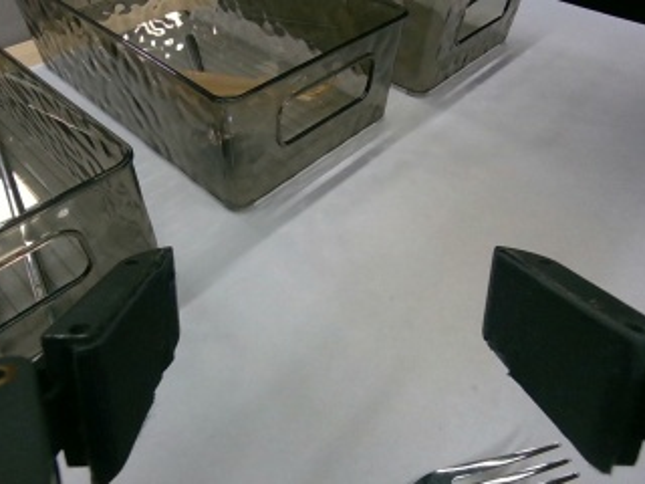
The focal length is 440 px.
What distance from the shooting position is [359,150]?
30.6 cm

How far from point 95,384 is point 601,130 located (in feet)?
1.262

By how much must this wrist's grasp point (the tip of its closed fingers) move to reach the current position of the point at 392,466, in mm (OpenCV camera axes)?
(25, 82, 62)

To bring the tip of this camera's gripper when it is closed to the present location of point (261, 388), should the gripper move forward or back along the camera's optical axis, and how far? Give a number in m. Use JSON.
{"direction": "forward", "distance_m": 0.079}

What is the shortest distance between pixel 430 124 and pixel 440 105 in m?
0.028

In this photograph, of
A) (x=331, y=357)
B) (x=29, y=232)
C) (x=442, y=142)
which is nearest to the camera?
(x=29, y=232)

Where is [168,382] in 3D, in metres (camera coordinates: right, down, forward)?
(-0.069, 0.063, 0.191)

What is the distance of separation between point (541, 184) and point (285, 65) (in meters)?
0.222

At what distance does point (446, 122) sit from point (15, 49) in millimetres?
380

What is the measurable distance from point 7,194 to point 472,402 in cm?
28.3

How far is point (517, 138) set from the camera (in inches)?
12.86

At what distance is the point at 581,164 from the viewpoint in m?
0.311

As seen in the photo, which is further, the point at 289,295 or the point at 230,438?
the point at 289,295

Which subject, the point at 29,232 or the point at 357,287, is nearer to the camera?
the point at 29,232

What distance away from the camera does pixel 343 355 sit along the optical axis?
0.206 meters

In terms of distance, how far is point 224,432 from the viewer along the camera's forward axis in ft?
0.588

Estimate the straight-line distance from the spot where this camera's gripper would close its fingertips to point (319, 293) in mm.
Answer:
115

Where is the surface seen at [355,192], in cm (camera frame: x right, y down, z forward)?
(2.1, -3.1, 27.8)

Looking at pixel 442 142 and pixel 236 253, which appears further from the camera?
pixel 442 142

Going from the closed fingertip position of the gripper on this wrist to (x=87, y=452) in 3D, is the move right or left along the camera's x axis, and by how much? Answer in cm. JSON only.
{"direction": "left", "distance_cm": 3.9}

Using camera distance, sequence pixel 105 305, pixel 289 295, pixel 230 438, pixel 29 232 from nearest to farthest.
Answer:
1. pixel 105 305
2. pixel 29 232
3. pixel 230 438
4. pixel 289 295

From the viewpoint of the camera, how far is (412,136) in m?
0.320

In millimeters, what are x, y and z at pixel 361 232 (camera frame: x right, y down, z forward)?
(22, -5, 257)

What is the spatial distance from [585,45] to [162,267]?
0.488 metres

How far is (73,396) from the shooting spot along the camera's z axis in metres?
0.062

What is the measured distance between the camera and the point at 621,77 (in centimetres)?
39.5

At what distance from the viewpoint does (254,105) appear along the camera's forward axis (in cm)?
21.6
